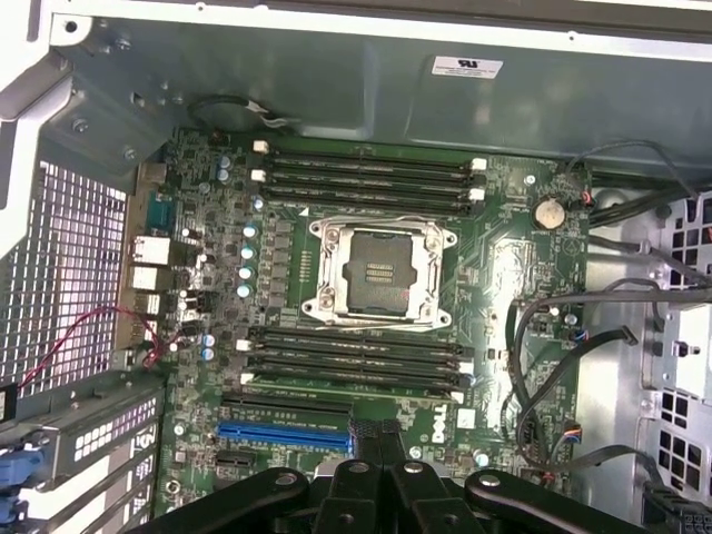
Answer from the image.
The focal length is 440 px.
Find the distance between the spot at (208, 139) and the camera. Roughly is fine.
About 31 cm.
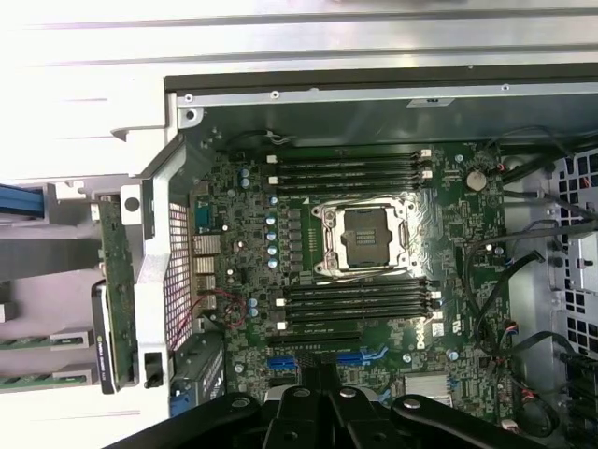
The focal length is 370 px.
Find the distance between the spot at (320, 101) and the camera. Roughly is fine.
About 22 cm.
